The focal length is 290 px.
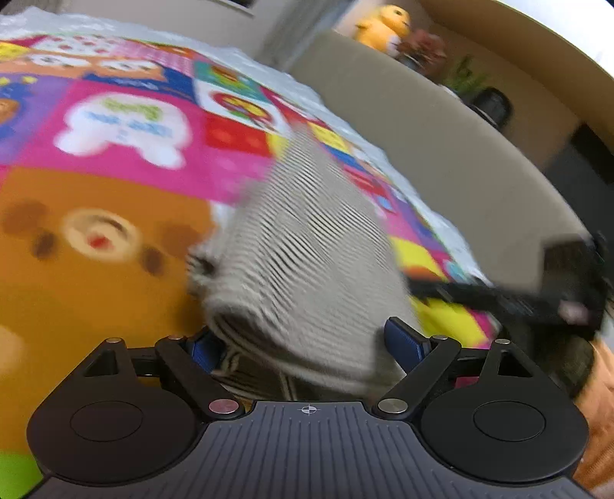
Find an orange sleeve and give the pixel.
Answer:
(598, 402)

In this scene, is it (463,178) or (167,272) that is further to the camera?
(463,178)

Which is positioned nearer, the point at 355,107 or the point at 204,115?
the point at 204,115

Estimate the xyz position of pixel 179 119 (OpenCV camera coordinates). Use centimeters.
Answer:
(-15.6, -16.3, 29.5)

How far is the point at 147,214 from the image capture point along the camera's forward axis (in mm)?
186

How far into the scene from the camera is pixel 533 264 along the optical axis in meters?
0.603

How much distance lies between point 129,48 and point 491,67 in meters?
1.585

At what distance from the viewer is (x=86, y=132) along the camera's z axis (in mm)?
193

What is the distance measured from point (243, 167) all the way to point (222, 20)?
6.447ft

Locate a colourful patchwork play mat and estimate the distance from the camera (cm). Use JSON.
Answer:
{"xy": [114, 161], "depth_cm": 19.6}

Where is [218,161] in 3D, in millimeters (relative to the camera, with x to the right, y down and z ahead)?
(-97, -99, 288)

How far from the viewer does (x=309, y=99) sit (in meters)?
0.940

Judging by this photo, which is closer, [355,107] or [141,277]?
[141,277]

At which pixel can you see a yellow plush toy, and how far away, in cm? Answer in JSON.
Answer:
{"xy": [379, 25], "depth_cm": 102.8}

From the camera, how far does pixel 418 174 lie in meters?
0.826

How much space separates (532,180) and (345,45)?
0.943 m

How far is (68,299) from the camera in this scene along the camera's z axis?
110 millimetres

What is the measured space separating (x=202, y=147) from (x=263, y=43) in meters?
2.052

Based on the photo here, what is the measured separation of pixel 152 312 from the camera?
0.462 ft

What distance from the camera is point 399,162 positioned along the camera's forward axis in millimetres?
868
